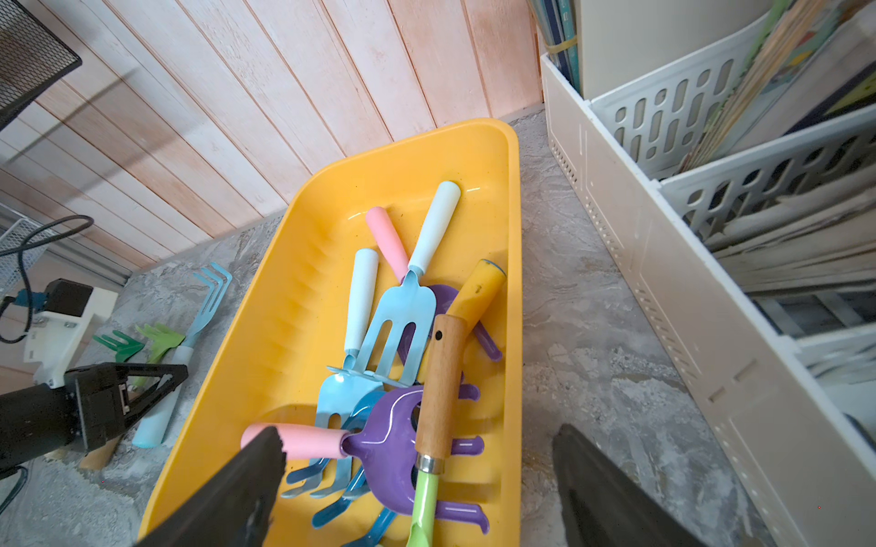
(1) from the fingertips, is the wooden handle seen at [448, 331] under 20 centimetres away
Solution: Yes
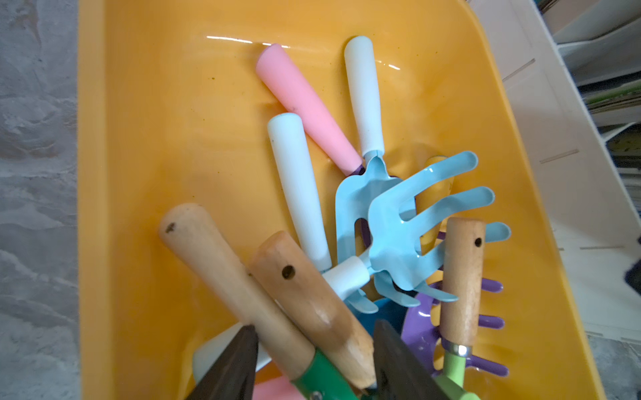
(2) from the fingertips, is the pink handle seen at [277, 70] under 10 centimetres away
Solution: No
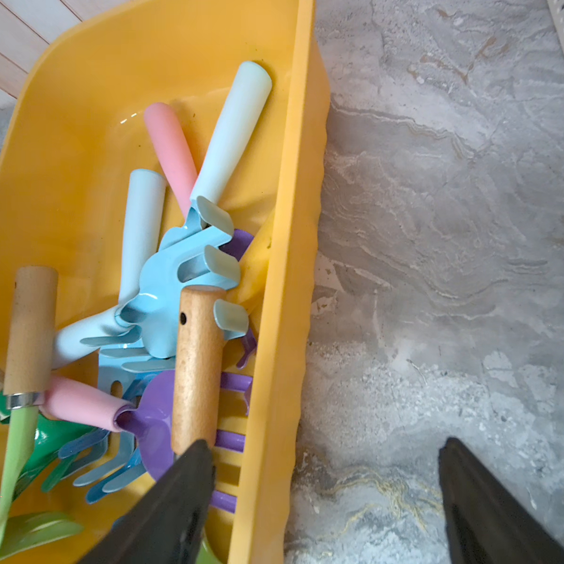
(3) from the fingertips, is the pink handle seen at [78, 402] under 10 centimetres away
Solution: No
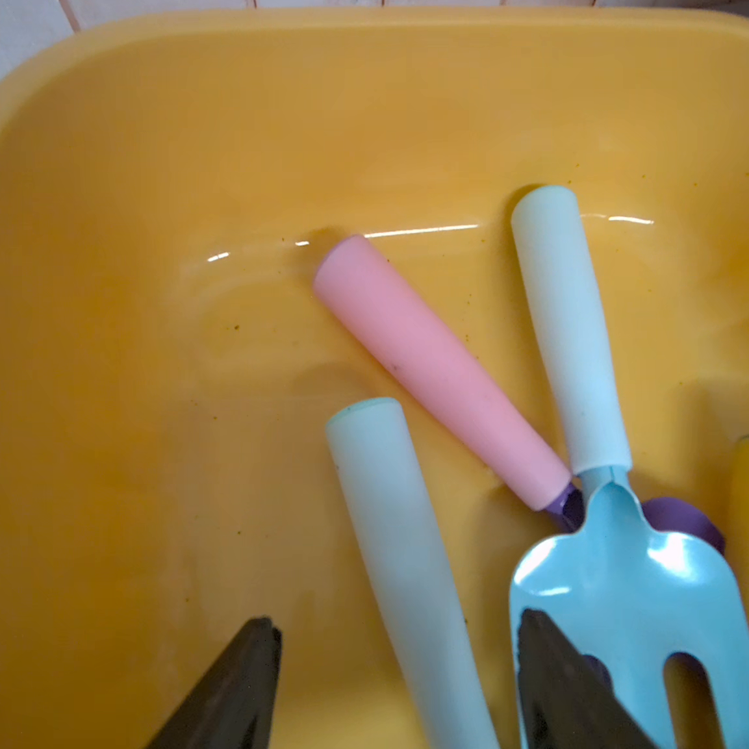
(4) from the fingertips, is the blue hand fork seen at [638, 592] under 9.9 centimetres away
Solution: Yes
